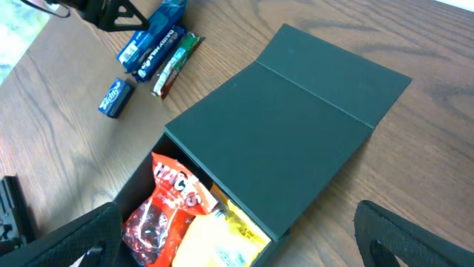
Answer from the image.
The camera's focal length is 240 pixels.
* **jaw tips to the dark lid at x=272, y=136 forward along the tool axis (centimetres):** 20.5
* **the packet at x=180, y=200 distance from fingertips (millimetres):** 242
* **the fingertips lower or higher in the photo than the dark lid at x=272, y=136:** lower
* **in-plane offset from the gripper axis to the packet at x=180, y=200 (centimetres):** left by 7.4 and down by 14.4
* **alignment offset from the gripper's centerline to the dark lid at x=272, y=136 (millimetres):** right by 46 and down by 61
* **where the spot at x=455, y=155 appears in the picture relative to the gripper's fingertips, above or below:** above
